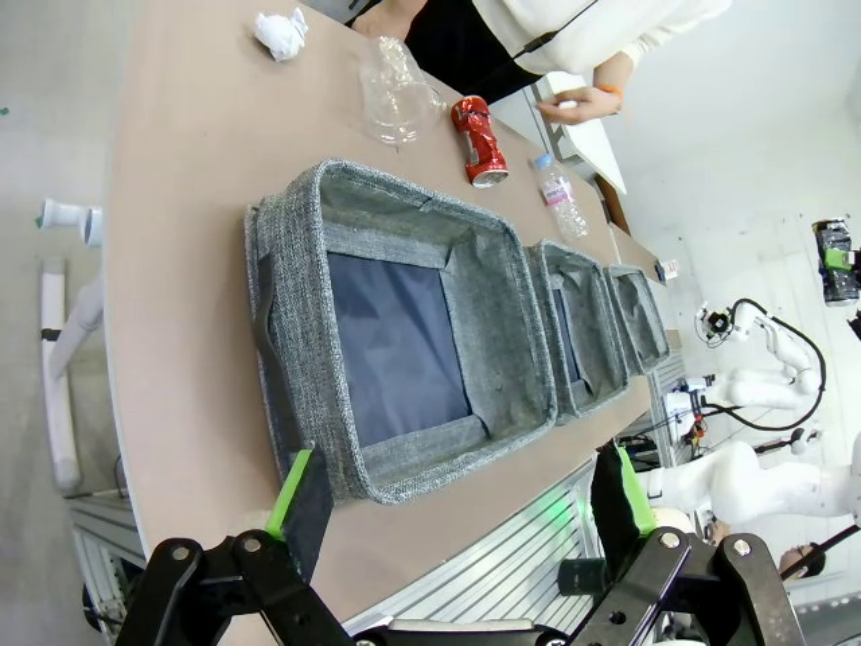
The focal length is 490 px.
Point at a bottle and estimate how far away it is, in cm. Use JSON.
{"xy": [554, 185], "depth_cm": 85.6}
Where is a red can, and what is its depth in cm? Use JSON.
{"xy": [471, 113], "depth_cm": 63.3}
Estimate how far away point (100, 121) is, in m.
1.00
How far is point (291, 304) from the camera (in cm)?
28.8
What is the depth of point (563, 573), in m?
0.87
